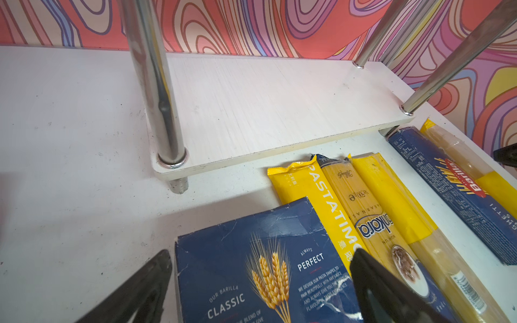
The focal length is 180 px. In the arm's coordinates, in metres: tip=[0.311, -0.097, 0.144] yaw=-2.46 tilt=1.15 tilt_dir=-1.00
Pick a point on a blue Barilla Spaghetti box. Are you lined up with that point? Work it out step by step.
Blue Barilla Spaghetti box: pixel (261, 268)
Spot straight below the gripper: (239, 281)
Gap right in the image: about 0.018 m
Gap up in the image: about 0.010 m
Image right, in the arm's axes = (cos(yaw), sin(yaw)) = (cos(-2.46), sin(-2.46)) = (-0.777, -0.630)
Image up, in the arm's axes = (-sin(yaw), cos(yaw)) = (0.630, -0.777)
Move = gap right * image right + gap up * image up = 0.018 * (-0.777, -0.630) + 0.010 * (0.630, -0.777) = (-0.008, -0.019) m
Goal = tip + move = (0.311, -0.097) + (-0.008, -0.019) = (0.303, -0.116) m
Length of the move = sqrt((-0.008)^2 + (-0.019)^2) = 0.021 m
Lined up (within 0.02 m)? 0.021 >= 0.02, so no
